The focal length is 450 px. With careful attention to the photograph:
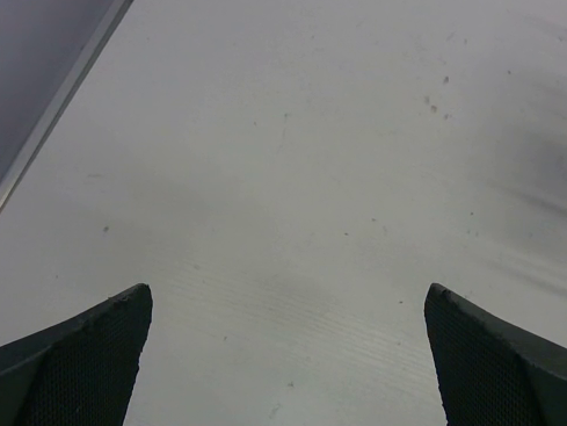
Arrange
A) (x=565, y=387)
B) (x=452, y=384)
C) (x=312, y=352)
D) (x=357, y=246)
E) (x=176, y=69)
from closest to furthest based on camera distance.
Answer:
(x=565, y=387), (x=452, y=384), (x=312, y=352), (x=357, y=246), (x=176, y=69)

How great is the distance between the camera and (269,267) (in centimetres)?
36.5

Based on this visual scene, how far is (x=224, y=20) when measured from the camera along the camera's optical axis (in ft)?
1.45

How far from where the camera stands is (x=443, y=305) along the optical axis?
0.12 metres

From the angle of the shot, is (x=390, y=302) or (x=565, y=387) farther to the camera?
(x=390, y=302)

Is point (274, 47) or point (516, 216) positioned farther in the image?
point (274, 47)

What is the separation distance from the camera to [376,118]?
0.42 metres

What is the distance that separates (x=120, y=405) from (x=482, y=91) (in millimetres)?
427

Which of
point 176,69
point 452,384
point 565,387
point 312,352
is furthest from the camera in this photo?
point 176,69

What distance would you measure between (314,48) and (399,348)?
0.937 feet

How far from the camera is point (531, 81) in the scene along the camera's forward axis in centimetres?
44.3

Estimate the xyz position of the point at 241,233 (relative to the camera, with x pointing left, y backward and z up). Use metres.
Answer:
(0.034, -0.373, -0.017)

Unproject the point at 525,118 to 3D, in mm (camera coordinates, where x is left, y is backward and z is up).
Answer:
(-234, -429, 91)

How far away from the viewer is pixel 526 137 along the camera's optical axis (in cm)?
42.2

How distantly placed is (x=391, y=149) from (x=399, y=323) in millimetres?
155

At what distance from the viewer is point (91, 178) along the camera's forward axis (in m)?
0.38

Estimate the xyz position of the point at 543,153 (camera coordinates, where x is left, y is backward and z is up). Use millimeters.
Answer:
(-246, -417, 56)

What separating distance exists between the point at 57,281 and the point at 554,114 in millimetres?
472

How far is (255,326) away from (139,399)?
0.10 m

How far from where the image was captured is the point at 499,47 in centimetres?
45.5

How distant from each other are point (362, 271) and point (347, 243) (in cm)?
2.6

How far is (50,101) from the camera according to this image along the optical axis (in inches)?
16.44

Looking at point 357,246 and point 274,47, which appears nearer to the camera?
point 357,246
